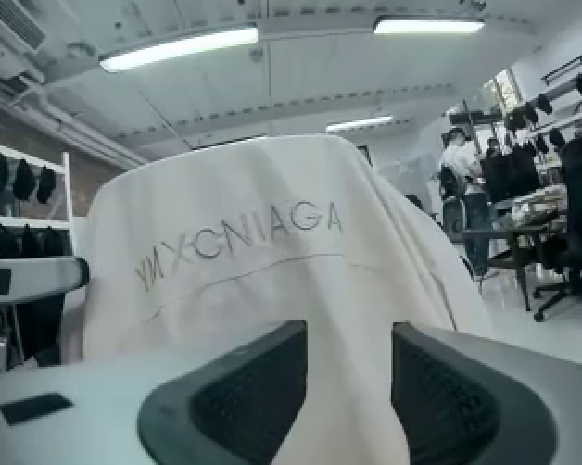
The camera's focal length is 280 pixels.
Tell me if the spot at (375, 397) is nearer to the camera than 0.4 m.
yes
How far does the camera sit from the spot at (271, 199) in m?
As far as I can tell, the spot at (271, 199) is 0.23 m from the camera.
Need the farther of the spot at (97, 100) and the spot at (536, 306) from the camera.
Measured from the camera, the farther of the spot at (97, 100) and the spot at (536, 306) is the spot at (97, 100).
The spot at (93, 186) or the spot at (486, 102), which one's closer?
The nearer to the camera, of the spot at (486, 102) and the spot at (93, 186), is the spot at (93, 186).
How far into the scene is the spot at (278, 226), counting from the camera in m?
In camera coordinates, the spot at (278, 226) has a depth of 0.22 m.
